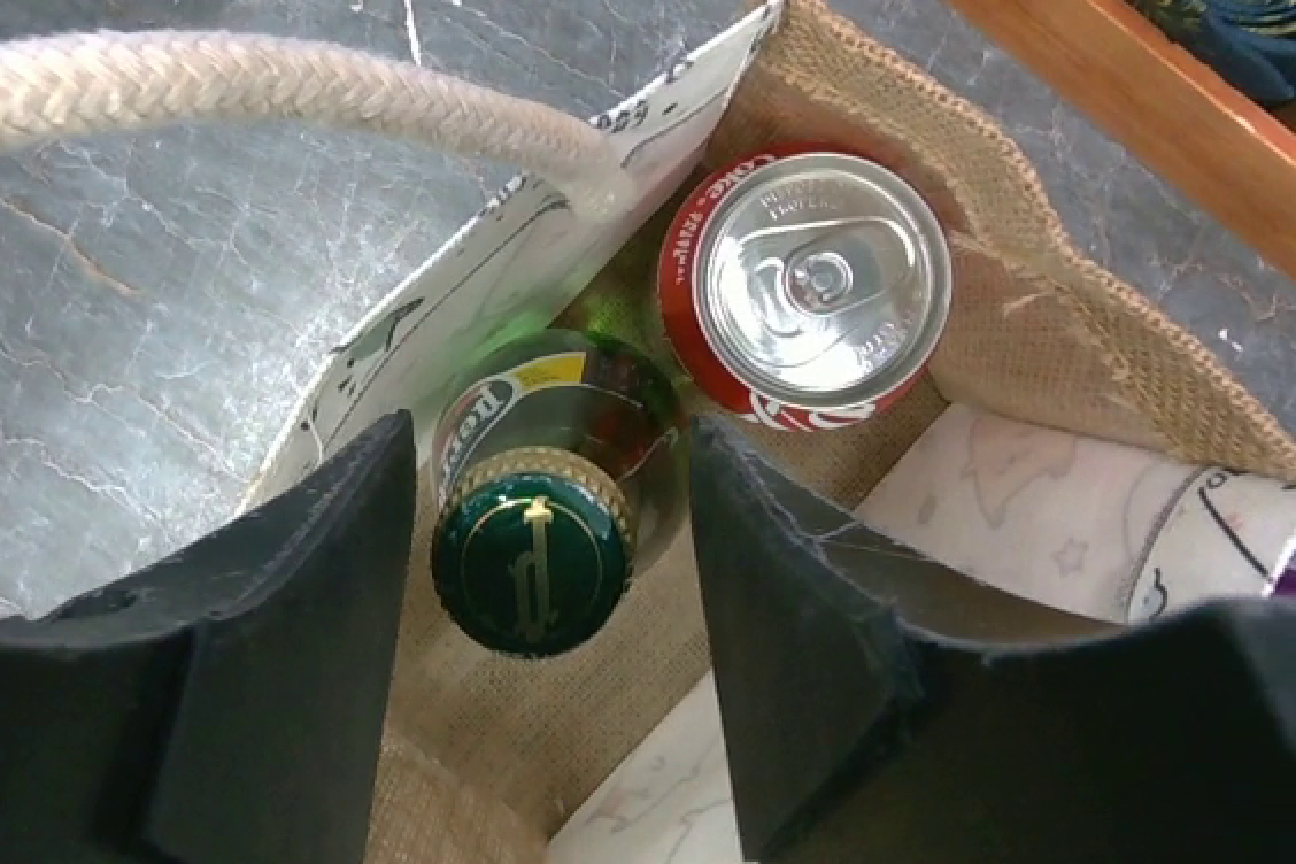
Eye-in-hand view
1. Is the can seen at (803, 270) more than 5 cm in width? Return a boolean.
True
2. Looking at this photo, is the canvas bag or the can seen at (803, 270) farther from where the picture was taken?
canvas bag
